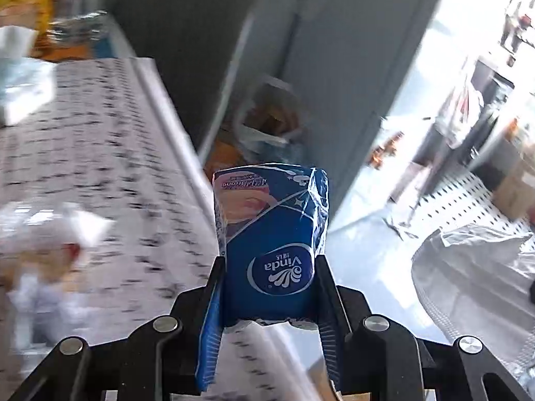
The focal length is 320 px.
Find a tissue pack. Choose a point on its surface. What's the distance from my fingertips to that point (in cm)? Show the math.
Where the fingertips would meet: at (267, 268), depth ≈ 13.1 cm
Tissue pack: at (270, 210), depth ≈ 11.3 cm
Ahead = object depth − fingertip depth = 11.3 − 13.1 = -1.8 cm
Right of the fingertips ≈ 0.1 cm
Down from the fingertips ≈ -2.6 cm
Distance = √(ahead² + right² + down²) = √((-1.8)² + 0.1² + (-2.6)²) = 3.2 cm
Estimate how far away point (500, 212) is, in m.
2.015
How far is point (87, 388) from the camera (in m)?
0.056
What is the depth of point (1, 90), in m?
0.261
